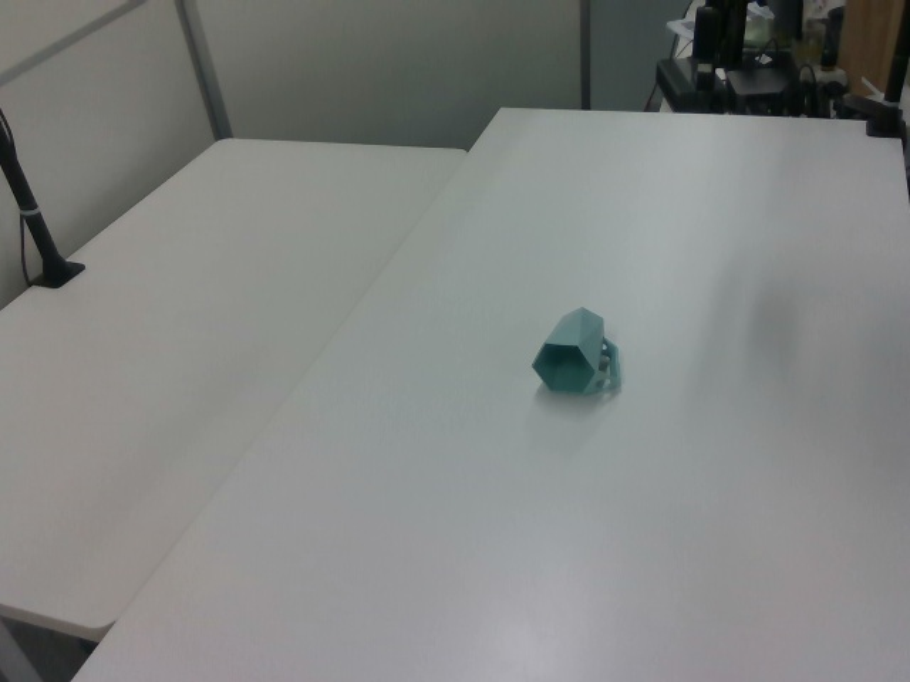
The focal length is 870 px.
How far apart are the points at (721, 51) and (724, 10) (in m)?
0.09
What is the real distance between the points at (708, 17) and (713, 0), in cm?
3.3
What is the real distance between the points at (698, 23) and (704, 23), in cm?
0.7
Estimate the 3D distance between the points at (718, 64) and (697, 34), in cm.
13.4
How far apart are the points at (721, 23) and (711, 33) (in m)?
0.04
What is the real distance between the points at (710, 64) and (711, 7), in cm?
7.2
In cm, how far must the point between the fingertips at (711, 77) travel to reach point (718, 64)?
4.4
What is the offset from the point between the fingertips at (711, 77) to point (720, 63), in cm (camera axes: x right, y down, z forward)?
2.0, -2.7, 2.8
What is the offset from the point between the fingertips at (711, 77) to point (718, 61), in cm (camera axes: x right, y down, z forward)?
1.8, -2.9, 2.8
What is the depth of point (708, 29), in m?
1.03
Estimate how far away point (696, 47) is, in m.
1.05
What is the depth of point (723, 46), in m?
1.14
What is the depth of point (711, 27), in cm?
102.7
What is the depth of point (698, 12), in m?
1.03
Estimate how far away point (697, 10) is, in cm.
102.8
